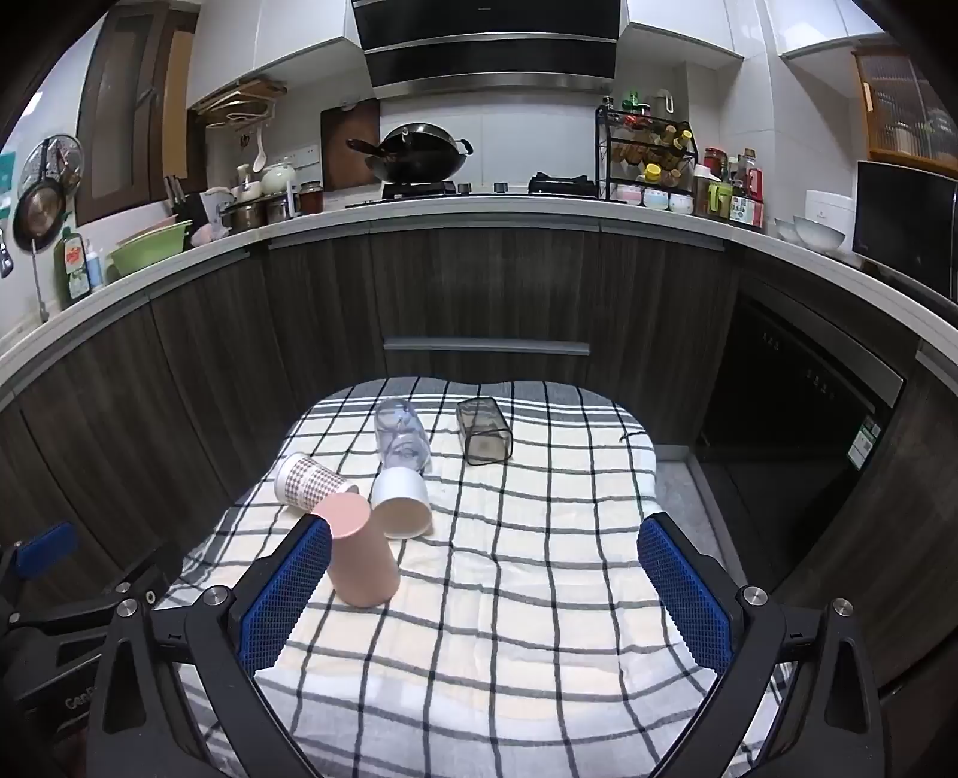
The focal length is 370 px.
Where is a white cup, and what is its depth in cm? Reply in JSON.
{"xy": [400, 501], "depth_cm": 37.1}
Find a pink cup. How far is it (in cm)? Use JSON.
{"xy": [364, 571], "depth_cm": 29.6}
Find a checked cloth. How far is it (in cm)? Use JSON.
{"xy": [524, 647], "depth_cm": 28.8}
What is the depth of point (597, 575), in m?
0.351
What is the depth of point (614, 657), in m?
0.269
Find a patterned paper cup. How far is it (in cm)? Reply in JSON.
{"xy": [304, 482], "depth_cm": 39.4}
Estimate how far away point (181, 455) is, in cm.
66.7
